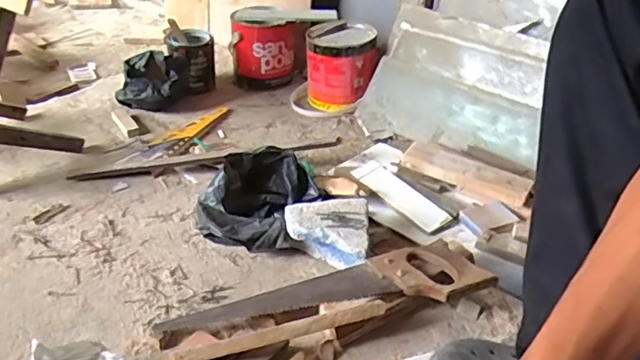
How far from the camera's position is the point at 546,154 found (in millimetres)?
592

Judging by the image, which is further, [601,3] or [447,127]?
[447,127]

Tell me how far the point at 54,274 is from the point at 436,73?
81.4cm

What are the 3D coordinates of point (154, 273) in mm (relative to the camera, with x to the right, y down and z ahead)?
(-239, 135, 817)

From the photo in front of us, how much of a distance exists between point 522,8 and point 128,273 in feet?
2.855

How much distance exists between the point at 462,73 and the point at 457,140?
0.459ft

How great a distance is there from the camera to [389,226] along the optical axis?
3.076 feet

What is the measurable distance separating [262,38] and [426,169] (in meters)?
0.553

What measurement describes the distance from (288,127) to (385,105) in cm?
20.8

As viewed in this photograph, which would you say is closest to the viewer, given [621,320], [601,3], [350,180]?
[621,320]

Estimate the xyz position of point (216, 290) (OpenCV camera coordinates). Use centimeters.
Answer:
(-14.6, 15.5, 79.7)

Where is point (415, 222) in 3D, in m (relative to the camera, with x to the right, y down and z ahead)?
(0.154, 0.069, 0.939)

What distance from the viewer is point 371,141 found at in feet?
3.871

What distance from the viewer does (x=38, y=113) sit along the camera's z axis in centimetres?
117.0

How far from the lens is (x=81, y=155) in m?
1.058

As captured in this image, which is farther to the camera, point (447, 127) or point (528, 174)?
point (447, 127)

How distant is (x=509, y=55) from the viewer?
1110 millimetres

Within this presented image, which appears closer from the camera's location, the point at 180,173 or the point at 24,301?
the point at 24,301

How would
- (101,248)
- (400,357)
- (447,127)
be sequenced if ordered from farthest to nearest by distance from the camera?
(447,127)
(101,248)
(400,357)

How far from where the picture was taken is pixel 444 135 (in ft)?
3.708

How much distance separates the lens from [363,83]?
1.276m

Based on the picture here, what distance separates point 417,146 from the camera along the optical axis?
1039 mm

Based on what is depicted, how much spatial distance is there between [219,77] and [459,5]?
1.913 feet
